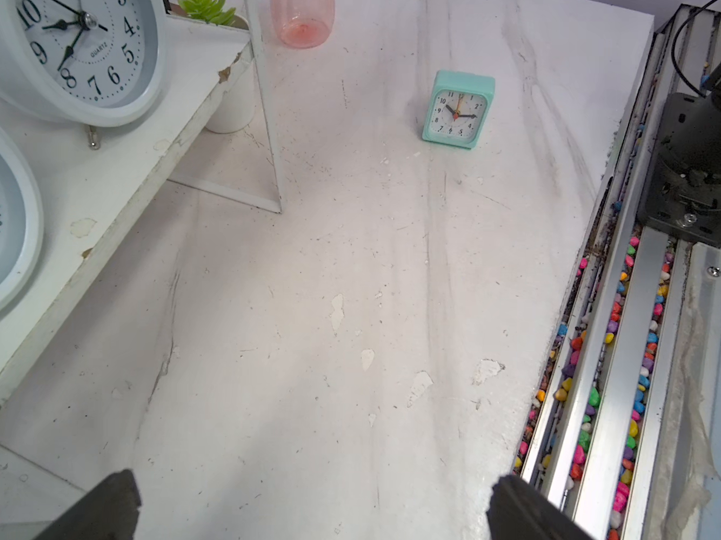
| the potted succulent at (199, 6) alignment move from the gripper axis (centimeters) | left by 11.5 and up by 15.9 |
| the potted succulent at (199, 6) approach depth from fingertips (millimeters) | 368 |
